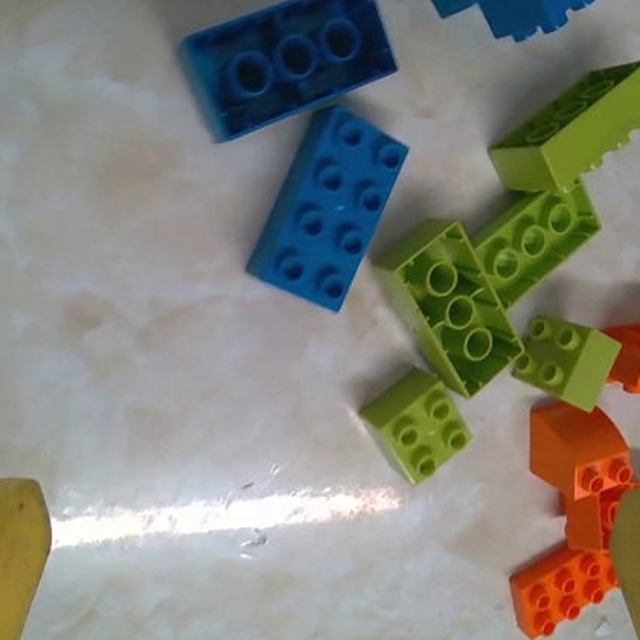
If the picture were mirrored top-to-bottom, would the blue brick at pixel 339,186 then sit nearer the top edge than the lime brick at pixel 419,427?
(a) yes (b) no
b
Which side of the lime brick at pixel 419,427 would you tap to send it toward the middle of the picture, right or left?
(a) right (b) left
a
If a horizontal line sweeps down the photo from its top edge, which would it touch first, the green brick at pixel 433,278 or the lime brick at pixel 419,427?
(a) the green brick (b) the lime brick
a
